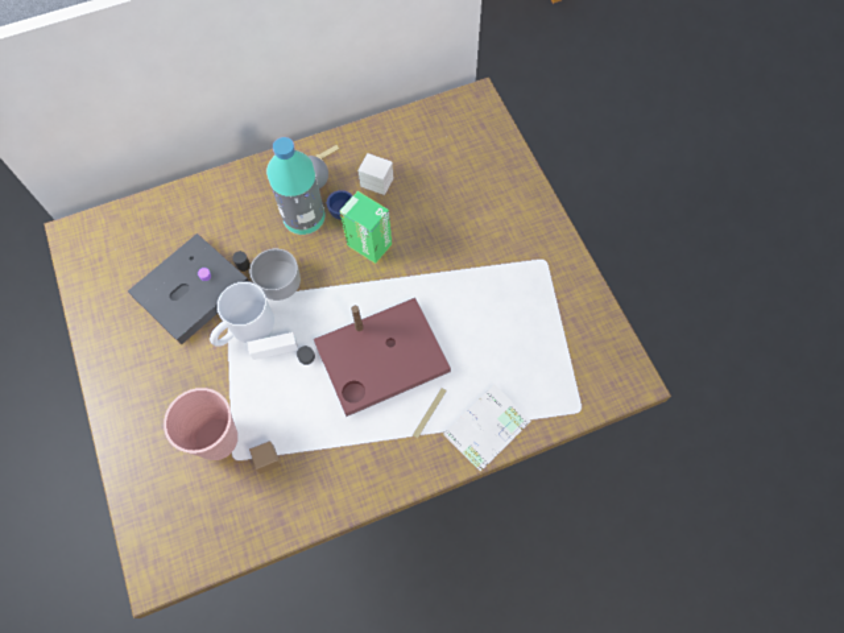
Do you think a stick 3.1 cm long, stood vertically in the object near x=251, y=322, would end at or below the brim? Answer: yes
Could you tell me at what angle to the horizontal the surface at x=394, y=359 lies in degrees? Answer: 0 degrees
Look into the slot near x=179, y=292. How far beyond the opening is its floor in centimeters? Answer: 0.7 cm
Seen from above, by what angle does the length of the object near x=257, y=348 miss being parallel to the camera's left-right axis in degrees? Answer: 14 degrees
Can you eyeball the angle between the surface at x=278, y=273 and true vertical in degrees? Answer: 90 degrees
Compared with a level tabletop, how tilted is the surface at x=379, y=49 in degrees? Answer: 90 degrees
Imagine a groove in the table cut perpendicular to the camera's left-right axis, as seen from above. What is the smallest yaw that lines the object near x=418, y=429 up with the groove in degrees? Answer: 33 degrees
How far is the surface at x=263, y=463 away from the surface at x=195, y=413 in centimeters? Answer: 12.2 cm
